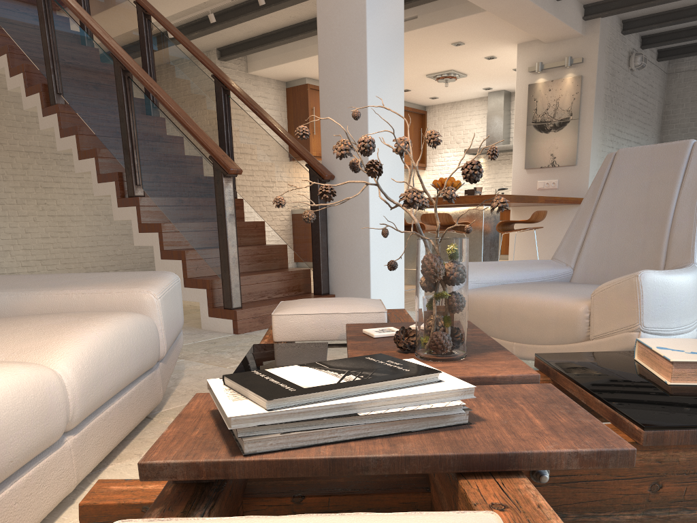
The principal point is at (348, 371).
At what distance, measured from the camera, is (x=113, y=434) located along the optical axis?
5.89 ft

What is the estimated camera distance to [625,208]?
2586 millimetres

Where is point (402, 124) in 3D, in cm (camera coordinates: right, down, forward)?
(40, -185, 443)

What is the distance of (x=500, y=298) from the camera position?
2290mm

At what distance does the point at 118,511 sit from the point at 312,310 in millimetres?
1128

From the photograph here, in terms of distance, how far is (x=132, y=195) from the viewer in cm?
438

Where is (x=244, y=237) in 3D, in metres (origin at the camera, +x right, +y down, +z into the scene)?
(-0.85, -1.09, 4.81)

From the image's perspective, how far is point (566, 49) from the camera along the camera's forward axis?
7067 millimetres

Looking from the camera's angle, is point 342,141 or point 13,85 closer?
point 342,141

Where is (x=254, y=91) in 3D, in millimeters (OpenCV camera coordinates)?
(-1376, -4094, 8663)

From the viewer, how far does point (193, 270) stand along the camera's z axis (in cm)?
418

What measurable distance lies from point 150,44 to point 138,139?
1686 millimetres

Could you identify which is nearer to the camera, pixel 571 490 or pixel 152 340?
pixel 571 490

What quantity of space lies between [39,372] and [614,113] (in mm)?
8165

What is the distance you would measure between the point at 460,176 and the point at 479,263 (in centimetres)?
920

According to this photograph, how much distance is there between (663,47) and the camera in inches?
337

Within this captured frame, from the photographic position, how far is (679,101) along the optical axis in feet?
30.4

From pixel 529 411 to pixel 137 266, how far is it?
30.2 ft

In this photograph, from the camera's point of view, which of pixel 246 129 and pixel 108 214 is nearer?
pixel 246 129

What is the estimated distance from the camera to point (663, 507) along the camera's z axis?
111cm

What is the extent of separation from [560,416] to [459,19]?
267 inches

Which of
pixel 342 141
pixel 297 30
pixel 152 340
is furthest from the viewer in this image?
pixel 297 30

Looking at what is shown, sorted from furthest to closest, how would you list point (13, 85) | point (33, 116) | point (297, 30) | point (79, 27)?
point (33, 116)
point (297, 30)
point (13, 85)
point (79, 27)
